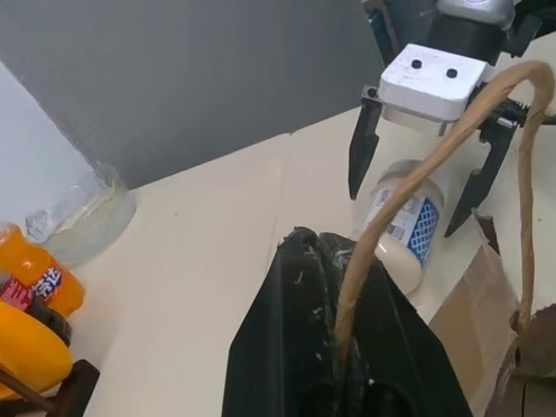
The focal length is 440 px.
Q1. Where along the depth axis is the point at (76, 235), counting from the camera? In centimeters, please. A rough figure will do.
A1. Close to 59cm.

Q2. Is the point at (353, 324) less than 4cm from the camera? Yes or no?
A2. No.

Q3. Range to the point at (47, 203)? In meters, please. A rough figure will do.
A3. Maybe 0.71m.

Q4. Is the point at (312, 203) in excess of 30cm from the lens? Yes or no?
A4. Yes.

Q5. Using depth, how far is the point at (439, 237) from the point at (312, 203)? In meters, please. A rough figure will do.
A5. My estimate is 0.15m.

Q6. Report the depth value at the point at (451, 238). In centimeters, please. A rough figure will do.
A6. Estimated at 33cm.

